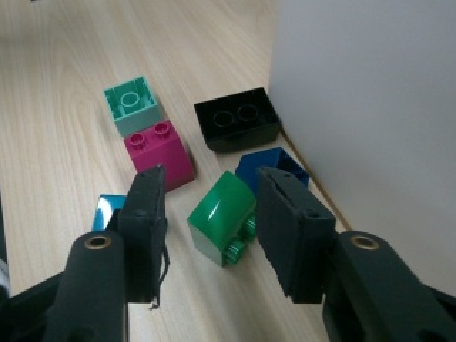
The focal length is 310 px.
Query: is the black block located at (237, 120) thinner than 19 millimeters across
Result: no
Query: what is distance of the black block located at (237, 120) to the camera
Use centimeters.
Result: It's 19.9 centimeters away.
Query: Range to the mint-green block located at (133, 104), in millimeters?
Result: Roughly 213 millimeters from the viewpoint.
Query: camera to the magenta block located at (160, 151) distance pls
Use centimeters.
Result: 18.5 centimeters from the camera.
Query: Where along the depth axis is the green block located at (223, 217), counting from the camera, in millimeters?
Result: Looks like 143 millimeters.
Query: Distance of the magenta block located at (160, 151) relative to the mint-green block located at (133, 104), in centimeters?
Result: It comes to 4.9 centimeters.
